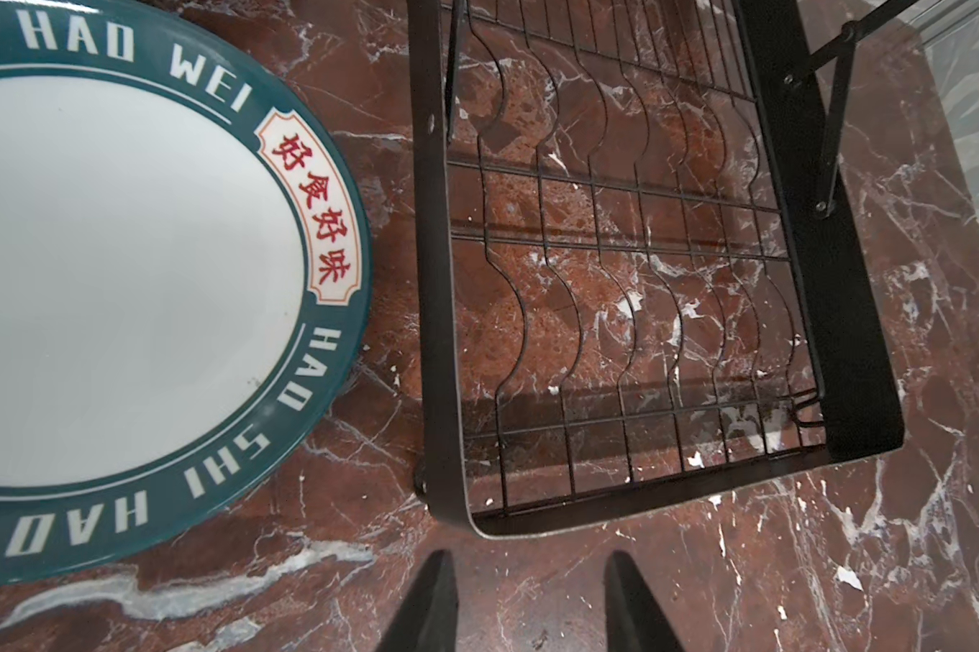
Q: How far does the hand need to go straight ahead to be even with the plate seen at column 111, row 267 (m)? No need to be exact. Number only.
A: 0.11
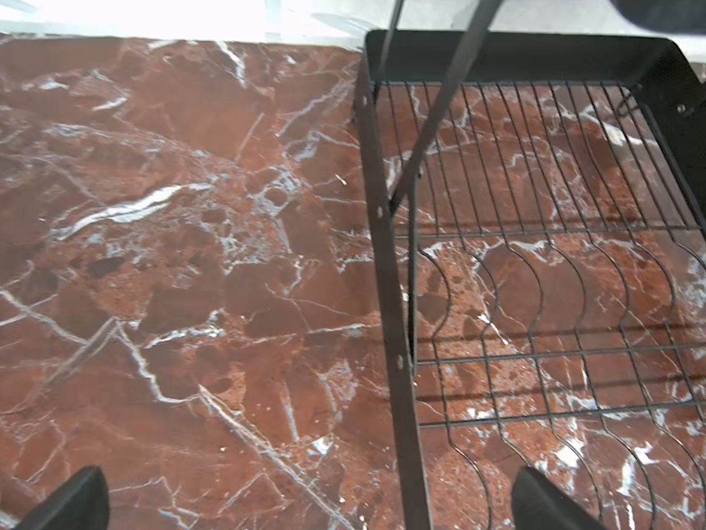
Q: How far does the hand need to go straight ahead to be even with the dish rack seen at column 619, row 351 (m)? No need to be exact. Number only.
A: 0.17
